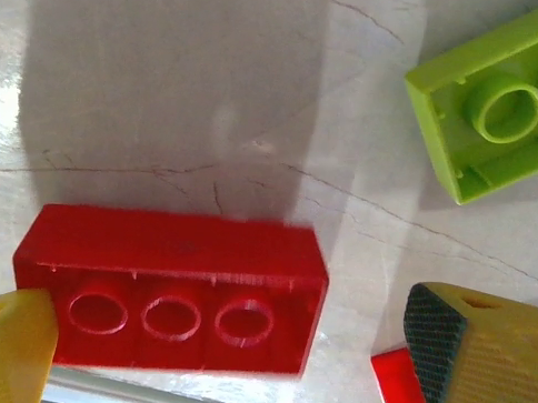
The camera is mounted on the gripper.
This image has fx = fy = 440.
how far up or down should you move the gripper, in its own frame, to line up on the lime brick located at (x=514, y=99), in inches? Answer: You'd move 1.6 in up.
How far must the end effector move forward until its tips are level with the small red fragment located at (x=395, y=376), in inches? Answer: 0.9 in more.
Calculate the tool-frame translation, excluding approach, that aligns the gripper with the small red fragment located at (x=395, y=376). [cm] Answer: Move 5.2 cm right and 5.3 cm down.
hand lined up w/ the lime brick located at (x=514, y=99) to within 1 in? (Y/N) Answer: N.
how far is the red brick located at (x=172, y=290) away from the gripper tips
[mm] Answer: Around 13 mm, I'd say.
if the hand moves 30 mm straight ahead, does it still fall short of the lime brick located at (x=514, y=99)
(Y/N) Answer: N.
